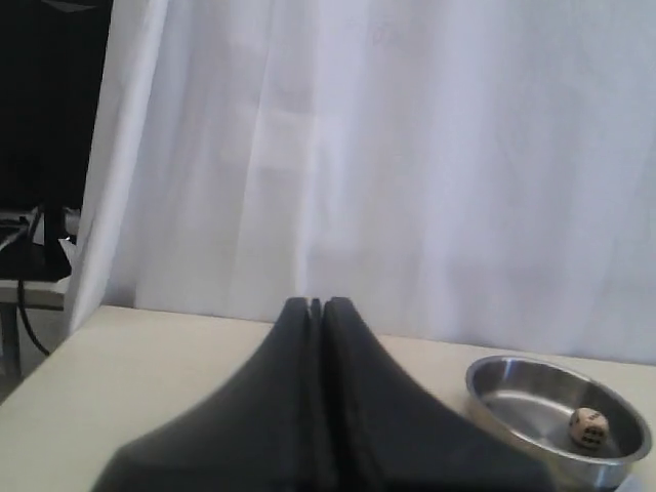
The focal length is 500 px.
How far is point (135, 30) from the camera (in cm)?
58.0
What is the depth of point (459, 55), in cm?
63.7
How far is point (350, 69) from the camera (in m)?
0.630
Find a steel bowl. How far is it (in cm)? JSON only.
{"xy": [525, 400], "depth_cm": 59.6}
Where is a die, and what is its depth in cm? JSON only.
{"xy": [588, 425], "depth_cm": 52.3}
